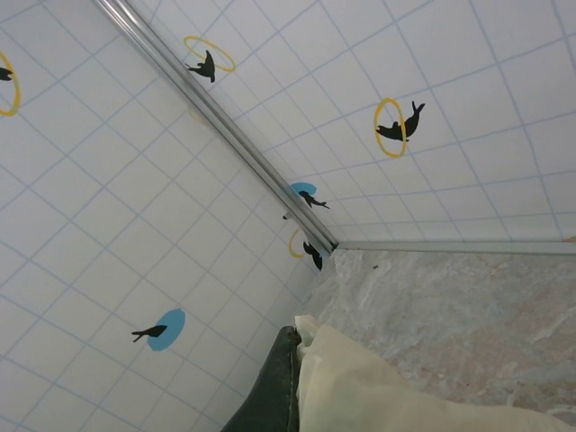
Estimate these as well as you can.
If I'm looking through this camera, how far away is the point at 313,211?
Around 83.7cm.

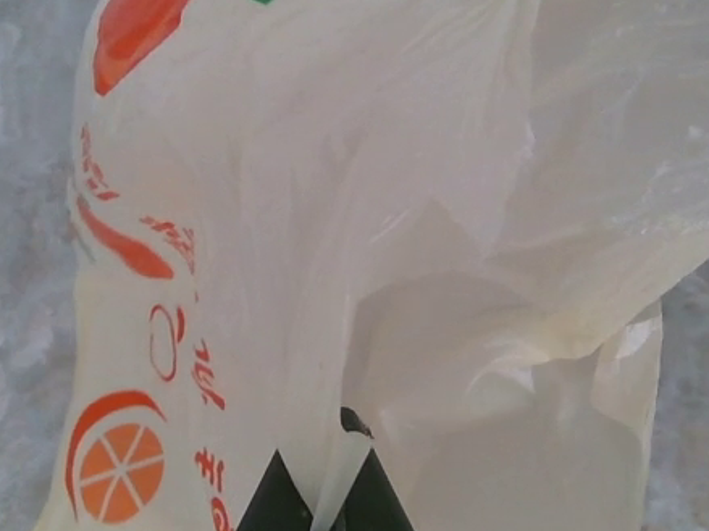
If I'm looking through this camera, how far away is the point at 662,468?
Around 34.0cm.

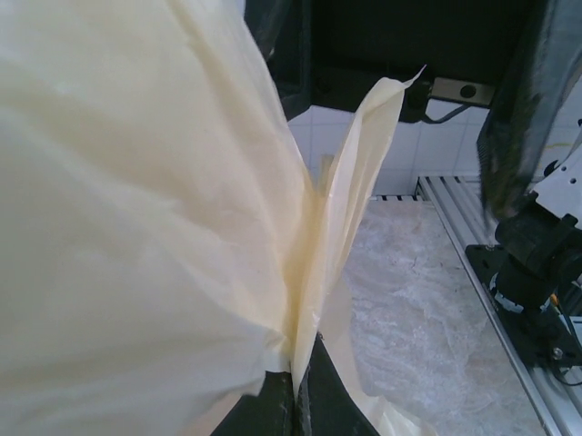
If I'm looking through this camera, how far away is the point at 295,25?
Around 13.2cm.

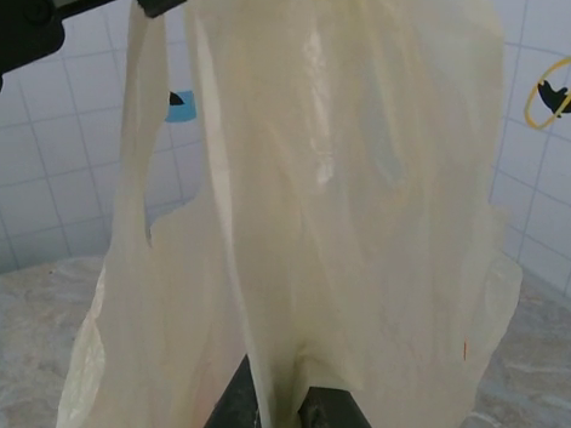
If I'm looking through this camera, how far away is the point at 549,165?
Around 61.9cm.

